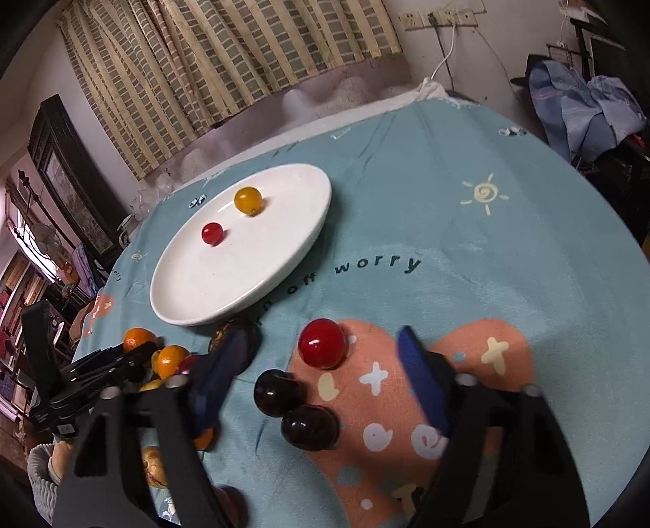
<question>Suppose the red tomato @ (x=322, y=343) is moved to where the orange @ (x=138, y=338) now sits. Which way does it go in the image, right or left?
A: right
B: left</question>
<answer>B</answer>
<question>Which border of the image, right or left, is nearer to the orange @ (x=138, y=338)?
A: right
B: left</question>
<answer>B</answer>
